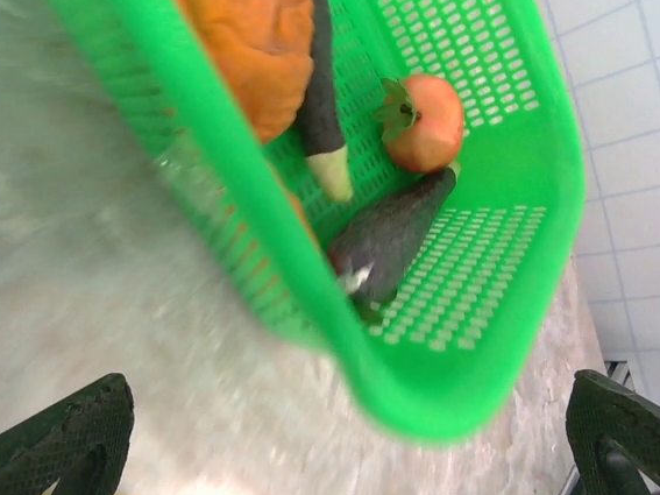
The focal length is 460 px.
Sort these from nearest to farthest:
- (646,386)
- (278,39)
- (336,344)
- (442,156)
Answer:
(336,344) < (278,39) < (442,156) < (646,386)

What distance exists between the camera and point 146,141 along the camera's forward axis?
7.59 inches

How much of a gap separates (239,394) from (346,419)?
0.230 ft

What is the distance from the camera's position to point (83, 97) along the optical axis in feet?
0.605

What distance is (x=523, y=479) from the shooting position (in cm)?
36.5

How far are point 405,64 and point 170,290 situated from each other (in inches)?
8.75

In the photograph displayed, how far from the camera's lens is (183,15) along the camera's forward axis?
4.33 inches

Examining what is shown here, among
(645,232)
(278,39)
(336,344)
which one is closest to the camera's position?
(336,344)

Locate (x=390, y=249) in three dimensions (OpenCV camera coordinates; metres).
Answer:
(0.029, 0.001, 0.219)

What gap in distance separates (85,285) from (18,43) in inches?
3.70

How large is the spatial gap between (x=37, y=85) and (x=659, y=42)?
58.8cm

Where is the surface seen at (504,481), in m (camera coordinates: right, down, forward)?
(0.134, 0.180, 0.346)

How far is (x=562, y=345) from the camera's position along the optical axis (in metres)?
0.461

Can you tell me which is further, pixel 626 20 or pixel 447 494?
pixel 626 20

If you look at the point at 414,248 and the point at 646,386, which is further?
the point at 646,386

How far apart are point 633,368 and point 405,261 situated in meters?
0.533

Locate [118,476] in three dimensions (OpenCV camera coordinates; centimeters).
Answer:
(-4.2, 4.6, 9.3)

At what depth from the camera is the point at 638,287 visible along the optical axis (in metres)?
0.558

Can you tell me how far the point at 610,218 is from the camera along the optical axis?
559 millimetres

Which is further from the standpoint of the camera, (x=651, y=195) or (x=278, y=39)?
(x=651, y=195)

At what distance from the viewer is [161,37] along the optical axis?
0.345 feet

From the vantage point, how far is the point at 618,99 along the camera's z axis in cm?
52.1

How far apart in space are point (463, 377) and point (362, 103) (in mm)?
185
